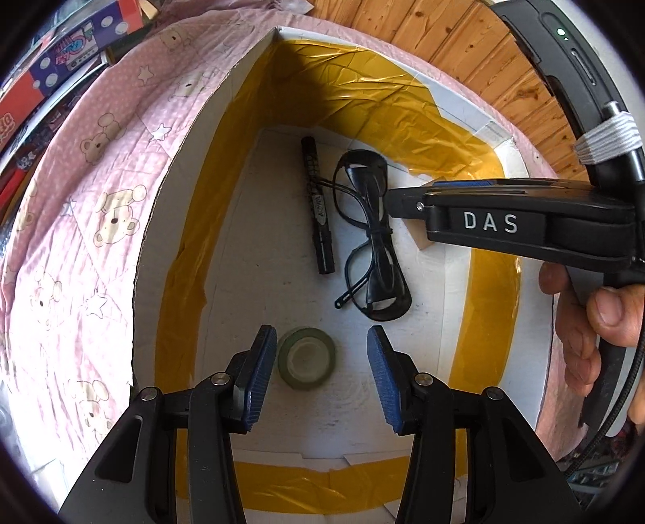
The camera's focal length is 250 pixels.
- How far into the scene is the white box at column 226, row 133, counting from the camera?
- 12.2cm
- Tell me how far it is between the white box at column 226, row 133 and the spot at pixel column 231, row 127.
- 0.8cm
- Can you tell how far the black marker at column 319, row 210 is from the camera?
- 20.4cm
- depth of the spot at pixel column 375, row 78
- 14.6cm
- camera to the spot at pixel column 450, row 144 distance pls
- 19.5cm
